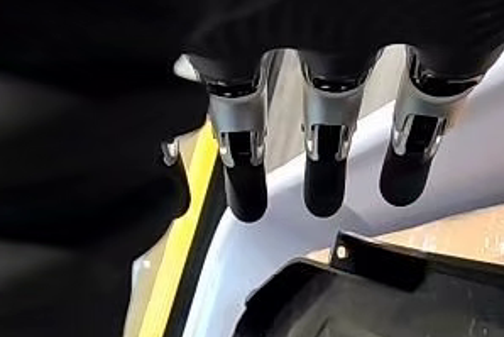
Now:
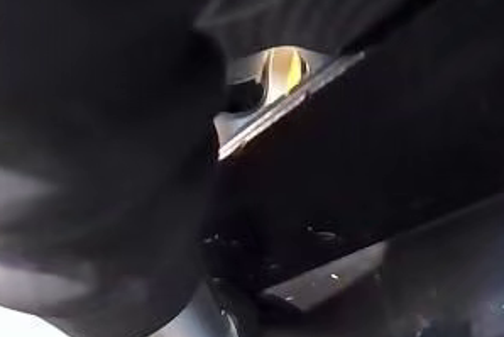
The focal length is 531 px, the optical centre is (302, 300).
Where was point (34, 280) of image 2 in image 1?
moved
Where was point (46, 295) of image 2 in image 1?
moved
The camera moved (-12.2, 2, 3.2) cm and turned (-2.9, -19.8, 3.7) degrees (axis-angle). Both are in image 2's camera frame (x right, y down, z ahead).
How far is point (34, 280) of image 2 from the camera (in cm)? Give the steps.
Match in image 1: it moved, so can't triangulate
Estimated depth: about 7.2 cm
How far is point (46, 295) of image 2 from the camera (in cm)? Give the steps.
Match in image 1: it moved, so can't triangulate
Estimated depth: about 7.4 cm
